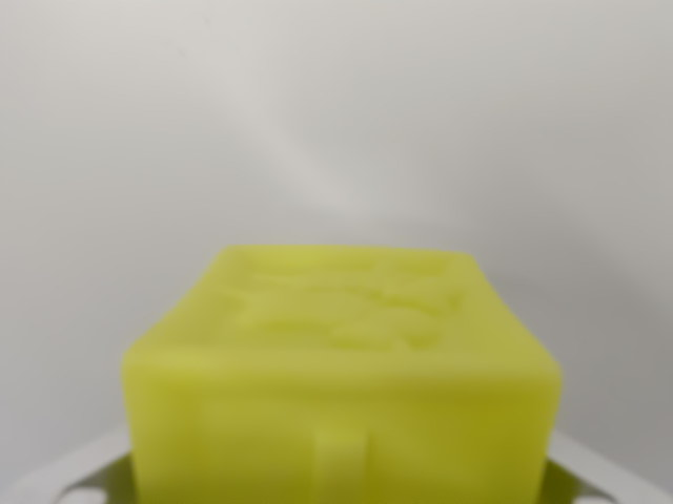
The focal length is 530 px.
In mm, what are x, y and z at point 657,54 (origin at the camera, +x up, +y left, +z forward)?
(55, -85, 146)

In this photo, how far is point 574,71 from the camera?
0.485ft

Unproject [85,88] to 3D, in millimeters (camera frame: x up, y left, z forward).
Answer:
(46, 72, 149)

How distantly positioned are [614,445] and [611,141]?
4.06 inches

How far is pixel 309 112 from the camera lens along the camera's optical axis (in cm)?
15.1

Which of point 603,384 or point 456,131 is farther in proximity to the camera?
point 603,384

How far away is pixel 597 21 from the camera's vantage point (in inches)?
5.67

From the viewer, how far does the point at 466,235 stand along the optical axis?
162 millimetres

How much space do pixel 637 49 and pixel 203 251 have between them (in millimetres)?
136

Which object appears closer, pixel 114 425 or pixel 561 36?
pixel 561 36

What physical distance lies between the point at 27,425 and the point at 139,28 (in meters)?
0.134

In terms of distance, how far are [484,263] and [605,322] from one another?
0.145 feet

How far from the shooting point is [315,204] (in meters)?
0.159

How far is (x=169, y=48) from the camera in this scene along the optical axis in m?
0.146

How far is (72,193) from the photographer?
0.158 meters

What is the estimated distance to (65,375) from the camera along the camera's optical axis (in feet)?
0.574

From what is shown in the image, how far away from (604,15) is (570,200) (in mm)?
50

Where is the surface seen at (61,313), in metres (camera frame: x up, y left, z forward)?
(-0.019, 0.089, 0.169)

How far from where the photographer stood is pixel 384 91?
149 mm

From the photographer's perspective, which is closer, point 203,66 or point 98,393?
point 203,66

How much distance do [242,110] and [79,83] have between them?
1.78 inches
